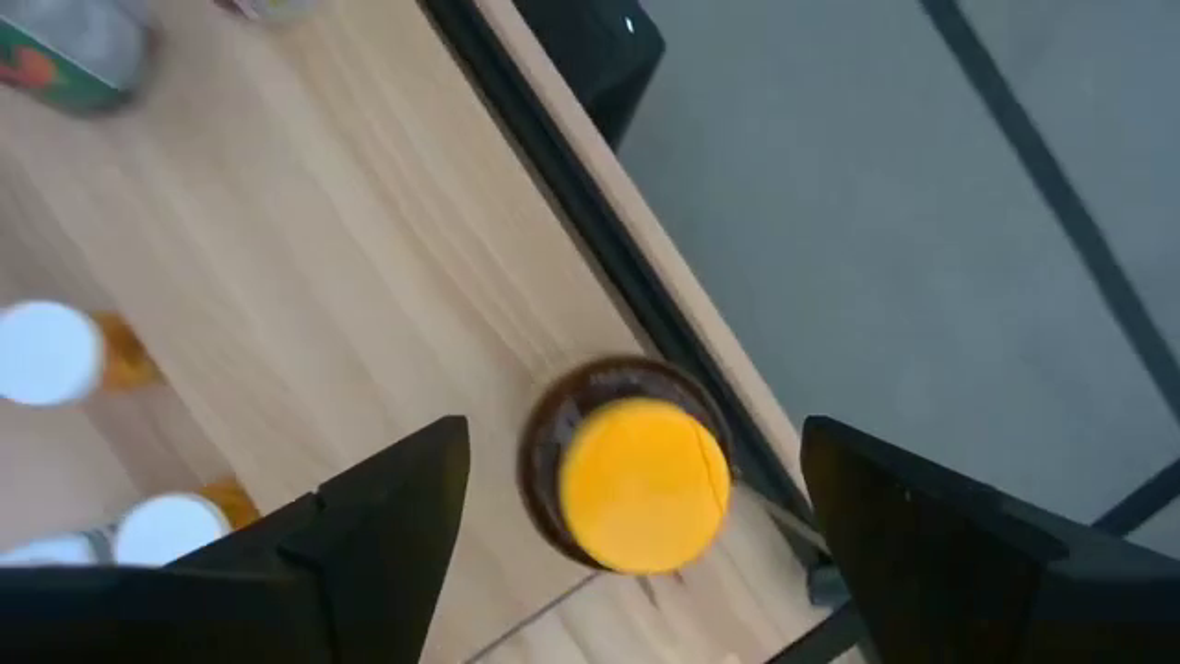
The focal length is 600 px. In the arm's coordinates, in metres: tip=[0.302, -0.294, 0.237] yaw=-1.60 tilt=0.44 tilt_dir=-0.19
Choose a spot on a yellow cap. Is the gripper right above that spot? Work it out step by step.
Yellow cap: pixel (646, 471)
Where the gripper would land: (609, 418)
Offset right in the image ≈ 0.009 m
Offset up in the image ≈ -0.015 m
Image right, in the arm's axes = (cos(yaw), sin(yaw)) = (cos(-1.60), sin(-1.60)) = (-0.029, -1.000)
Image up, in the arm's axes = (-sin(yaw), cos(yaw)) = (1.000, -0.029)
Move = offset right × image right + offset up × image up = 0.009 × (-0.029, -1.000) + (-0.015) × (1.000, -0.029) = (-0.015, -0.009) m
Target = tip + move = (0.302, -0.294) + (-0.015, -0.009) = (0.287, -0.303) m
Distance to move = √((-0.015)² + (-0.009)²) = 0.017 m
Lined up (within 0.02 m)? 0.017 < 0.02, so yes
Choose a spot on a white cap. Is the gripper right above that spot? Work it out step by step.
White cap: pixel (50, 338)
Where the gripper would land: (609, 418)
Offset right in the image ≈ -0.235 m
Offset up in the image ≈ 0.027 m
Image right, in the arm's axes = (cos(yaw), sin(yaw)) = (cos(-1.60), sin(-1.60)) = (-0.029, -1.000)
Image up, in the arm's axes = (-sin(yaw), cos(yaw)) = (1.000, -0.029)
Move = offset right × image right + offset up × image up = -0.235 × (-0.029, -1.000) + 0.027 × (1.000, -0.029) = (0.034, 0.234) m
Target = tip + move = (0.302, -0.294) + (0.034, 0.234) = (0.336, -0.060) m
Distance to move = √(0.034² + 0.234²) = 0.236 m
Lined up (within 0.02 m)? 0.236 ≥ 0.02, so no
